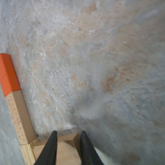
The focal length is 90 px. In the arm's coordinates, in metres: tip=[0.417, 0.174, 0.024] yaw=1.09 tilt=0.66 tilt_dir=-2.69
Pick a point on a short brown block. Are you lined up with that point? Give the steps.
Short brown block: at (67, 138)
Where the gripper would land if it went straight down: (70, 135)
Gap right in the image ≈ -0.006 m
Gap up in the image ≈ -0.005 m
Image right, in the arm's axes = (cos(yaw), sin(yaw)) = (cos(1.09), sin(1.09)) = (0.462, 0.887)
Image up, in the arm's axes = (-sin(yaw), cos(yaw)) = (-0.887, 0.462)
Move = gap right × image right + gap up × image up = -0.006 × (0.462, 0.887) + (-0.005) × (-0.887, 0.462) = (0.002, -0.008) m
New position = tip + move = (0.417, 0.174) + (0.002, -0.008) = (0.419, 0.166) m
Distance to move = √(0.002² + (-0.008)²) = 0.008 m
Lined up (within 0.02 m)? 0.008 < 0.02, so yes
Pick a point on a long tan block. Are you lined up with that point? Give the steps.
Long tan block: at (20, 115)
Where the gripper would land if it went straight down: (70, 135)
Gap right in the image ≈ -0.085 m
Gap up in the image ≈ 0.002 m
Image right, in the arm's axes = (cos(yaw), sin(yaw)) = (cos(1.09), sin(1.09)) = (0.462, 0.887)
Image up, in the arm's axes = (-sin(yaw), cos(yaw)) = (-0.887, 0.462)
Move = gap right × image right + gap up × image up = -0.085 × (0.462, 0.887) + 0.002 × (-0.887, 0.462) = (-0.041, -0.074) m
New position = tip + move = (0.417, 0.174) + (-0.041, -0.074) = (0.376, 0.100) m
Distance to move = √((-0.041)² + (-0.074)²) = 0.085 m
Lined up (within 0.02 m)? 0.085 ≥ 0.02, so no
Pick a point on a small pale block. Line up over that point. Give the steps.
Small pale block: at (26, 152)
Where the gripper would land if it went straight down: (70, 135)
Gap right in the image ≈ -0.072 m
Gap up in the image ≈ -0.048 m
Image right, in the arm's axes = (cos(yaw), sin(yaw)) = (cos(1.09), sin(1.09)) = (0.462, 0.887)
Image up, in the arm's axes = (-sin(yaw), cos(yaw)) = (-0.887, 0.462)
Move = gap right × image right + gap up × image up = -0.072 × (0.462, 0.887) + (-0.048) × (-0.887, 0.462) = (0.009, -0.086) m
New position = tip + move = (0.417, 0.174) + (0.009, -0.086) = (0.426, 0.088) m
Distance to move = √(0.009² + (-0.086)²) = 0.086 m
Lined up to begin with (within 0.02 m)? 0.086 ≥ 0.02, so no
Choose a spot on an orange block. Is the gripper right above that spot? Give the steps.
Orange block: at (6, 73)
Where the gripper would land if it went straight down: (70, 135)
Gap right in the image ≈ -0.111 m
Gap up in the image ≈ 0.059 m
Image right, in the arm's axes = (cos(yaw), sin(yaw)) = (cos(1.09), sin(1.09)) = (0.462, 0.887)
Image up, in the arm's axes = (-sin(yaw), cos(yaw)) = (-0.887, 0.462)
Move = gap right × image right + gap up × image up = -0.111 × (0.462, 0.887) + 0.059 × (-0.887, 0.462) = (-0.104, -0.071) m
New position = tip + move = (0.417, 0.174) + (-0.104, -0.071) = (0.313, 0.103) m
Distance to move = √((-0.104)² + (-0.071)²) = 0.126 m
Lined up (within 0.02 m)? 0.126 ≥ 0.02, so no
